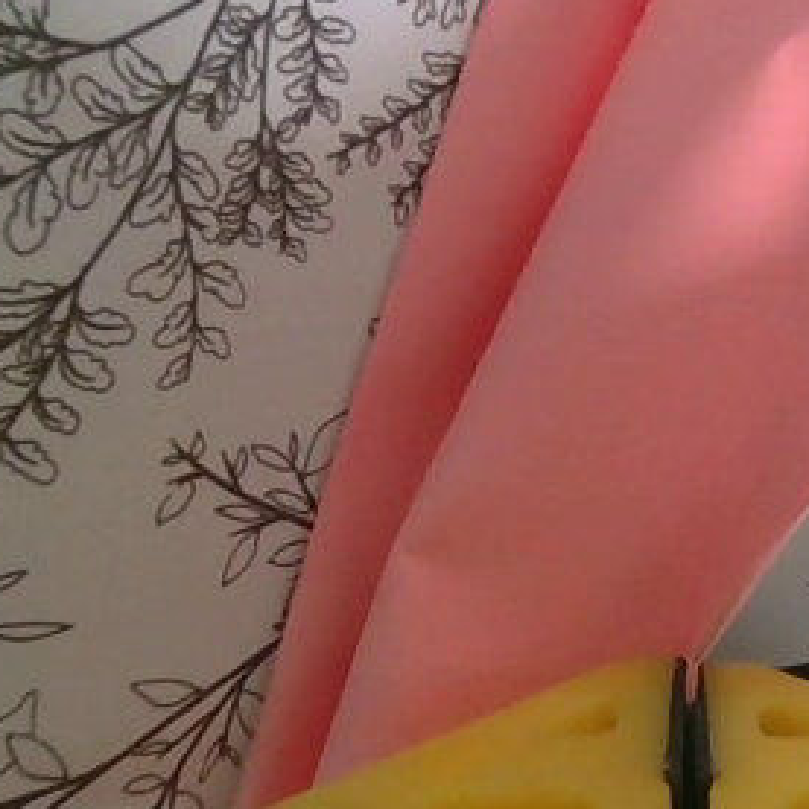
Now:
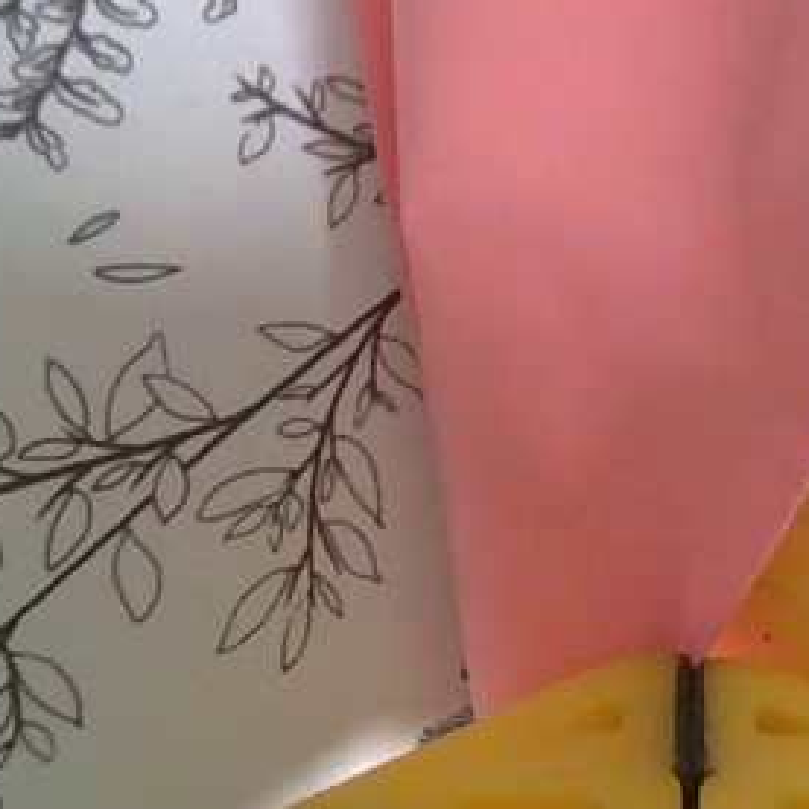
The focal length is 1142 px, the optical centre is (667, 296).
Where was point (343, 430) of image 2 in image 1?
[185, 786]
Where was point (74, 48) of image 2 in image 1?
[28, 410]
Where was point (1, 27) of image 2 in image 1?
out of view
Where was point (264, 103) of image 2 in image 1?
[191, 467]
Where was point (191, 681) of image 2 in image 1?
out of view
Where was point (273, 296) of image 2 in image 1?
[153, 653]
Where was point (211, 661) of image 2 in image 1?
out of view
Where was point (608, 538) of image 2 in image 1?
out of view
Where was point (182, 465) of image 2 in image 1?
out of view
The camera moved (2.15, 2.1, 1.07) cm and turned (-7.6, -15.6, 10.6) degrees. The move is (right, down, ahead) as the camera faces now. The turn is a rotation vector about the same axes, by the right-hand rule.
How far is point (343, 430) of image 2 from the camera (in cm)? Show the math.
Match in image 1: (185, 786)
Lens distortion: small
With the camera's turn undone = (185, 786) rotated by (7.6, 15.6, -10.6) degrees = (606, 636)
Shift in x = 606 - 343 = 263 px
Pixels from centre = 606 - 667 = -61 px
Depth = (focal length * move right - pixels from centre * move ahead) / shift = (1142 * 2.15 - (-61) * 1.07) / 263 = (2455.3 - (-65.27)) / 263 = 2520.57 / 263 = 9.6 cm
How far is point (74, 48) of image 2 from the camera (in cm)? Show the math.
Match in image 1: (28, 410)
Lens distortion: small
With the camera's turn undone = (28, 410) rotated by (7.6, 15.6, -10.6) degrees = (407, 330)
Shift in x = 407 - 74 = 333 px
Pixels from centre = 407 - 667 = -260 px
Depth = (focal length * move right - pixels from centre * move ahead) / shift = (1142 * 2.15 - (-260) * 1.07) / 333 = (2455.3 - (-278.2)) / 333 = 2733.5 / 333 = 8.2 cm
